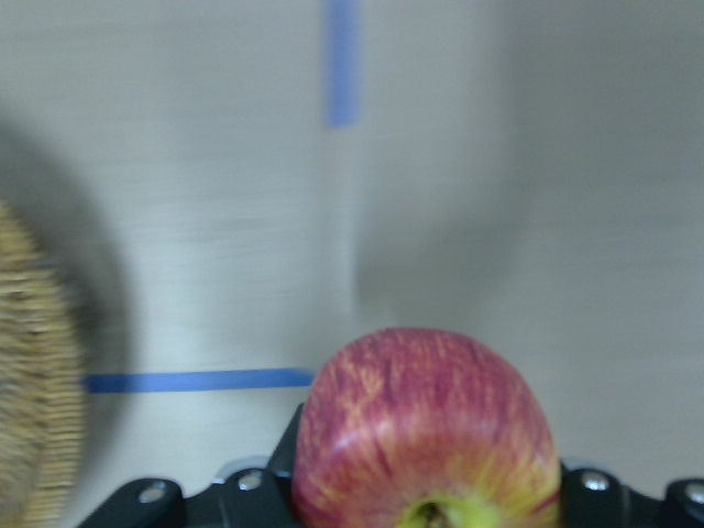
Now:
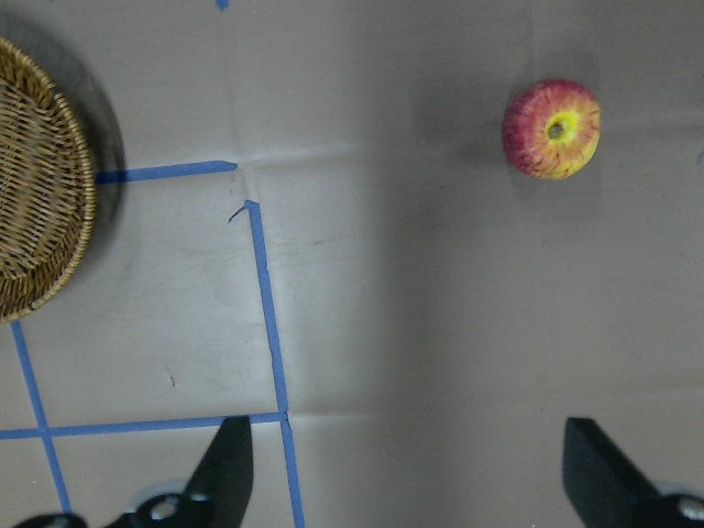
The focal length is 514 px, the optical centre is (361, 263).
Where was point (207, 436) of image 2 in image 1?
out of view
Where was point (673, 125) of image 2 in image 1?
out of view
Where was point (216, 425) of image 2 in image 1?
out of view
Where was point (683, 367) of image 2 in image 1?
out of view
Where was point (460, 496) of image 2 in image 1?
out of view
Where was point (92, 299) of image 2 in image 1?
out of view
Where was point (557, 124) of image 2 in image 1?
out of view
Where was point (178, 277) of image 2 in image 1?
out of view
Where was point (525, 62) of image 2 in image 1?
out of view
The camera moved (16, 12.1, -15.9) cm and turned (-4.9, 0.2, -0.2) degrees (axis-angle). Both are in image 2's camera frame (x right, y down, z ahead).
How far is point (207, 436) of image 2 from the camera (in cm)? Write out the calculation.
Match in image 1: out of view, so can't triangulate
Depth by eye ≈ 48.3 cm
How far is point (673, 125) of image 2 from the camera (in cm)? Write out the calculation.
Match in image 1: out of view, so can't triangulate
Depth by eye ≈ 40.3 cm
